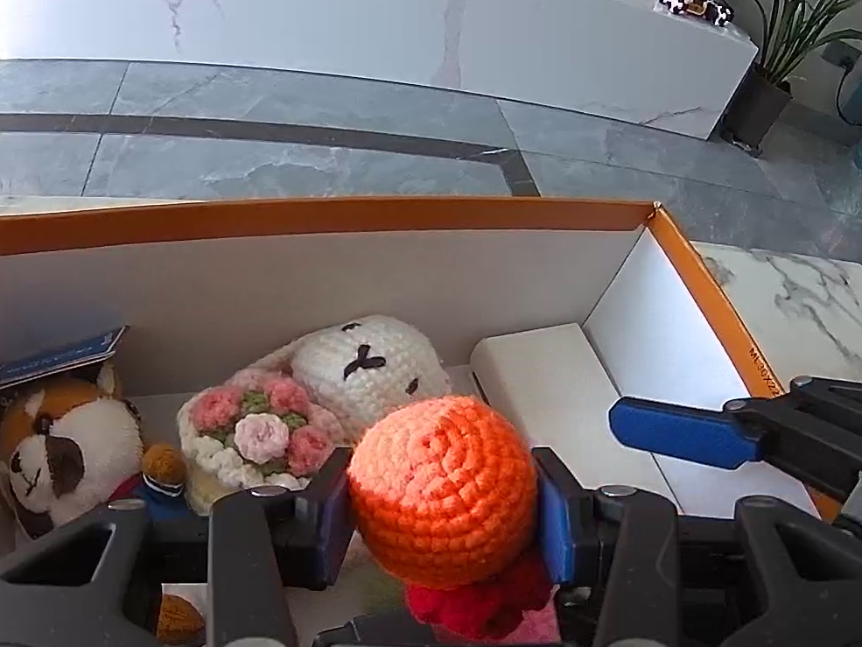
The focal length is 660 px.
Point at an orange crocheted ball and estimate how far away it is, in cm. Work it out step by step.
Location: (442, 476)
Endpoints: (358, 519), (533, 465)
Size in pixels = √((533 − 358)² + (519 − 465)²) = 183 px
Physical size ≈ 3.6 cm
Depth = focal length × physical size ÷ size in pixels = 660 × 3.6 ÷ 183 = 13.0 cm
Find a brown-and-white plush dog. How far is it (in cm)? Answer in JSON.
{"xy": [67, 437], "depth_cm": 18.9}
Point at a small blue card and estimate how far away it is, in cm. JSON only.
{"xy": [92, 350], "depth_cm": 21.3}
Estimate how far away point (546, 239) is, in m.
0.28
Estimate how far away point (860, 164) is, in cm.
191.8
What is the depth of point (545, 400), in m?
0.30
